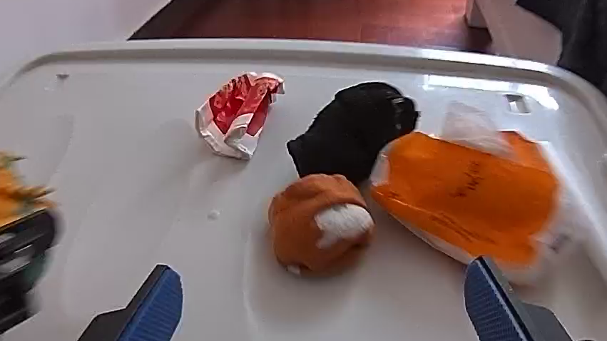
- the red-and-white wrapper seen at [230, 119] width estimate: 4.5 centimetres.
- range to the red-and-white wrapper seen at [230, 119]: 31.2 centimetres.
